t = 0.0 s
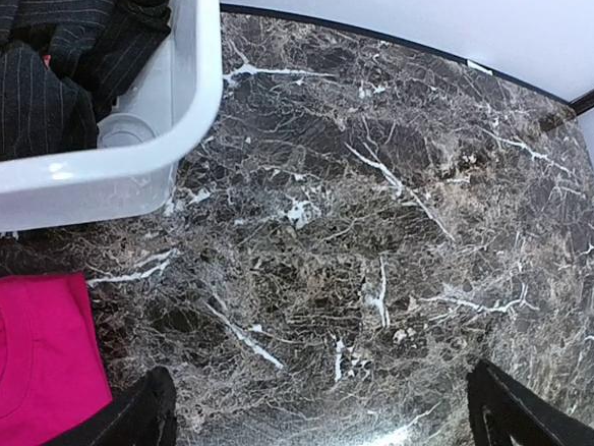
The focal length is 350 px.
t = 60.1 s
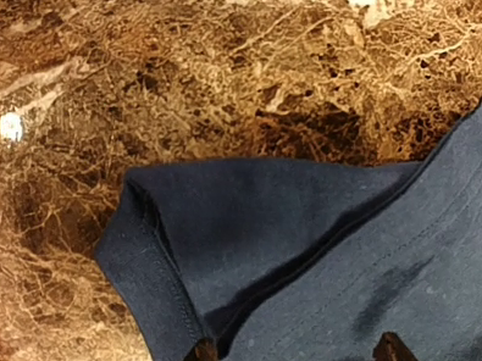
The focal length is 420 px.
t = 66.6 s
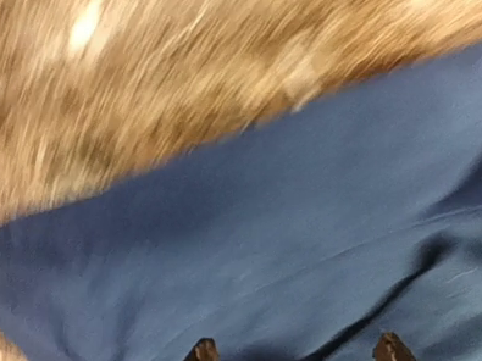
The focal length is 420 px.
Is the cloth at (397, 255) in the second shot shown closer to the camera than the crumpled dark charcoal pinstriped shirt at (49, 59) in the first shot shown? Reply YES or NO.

YES

